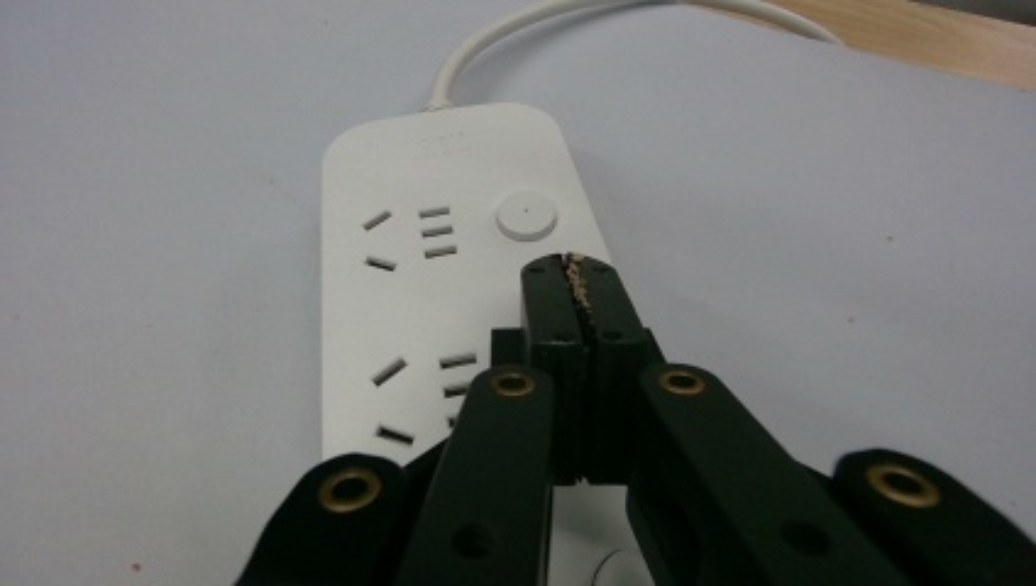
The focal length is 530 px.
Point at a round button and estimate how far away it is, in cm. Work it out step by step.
Pixel: (526, 216)
Edges: (497, 216), (555, 216)
Size in the image = 555 − 497 = 58 px
True size ≈ 1.4 cm
Distance from the camera = focal length × true size ÷ size in the image = 530 × 1.4 ÷ 58 = 12.8 cm
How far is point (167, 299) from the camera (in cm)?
15.9
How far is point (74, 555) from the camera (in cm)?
11.8
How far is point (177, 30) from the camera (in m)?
0.251
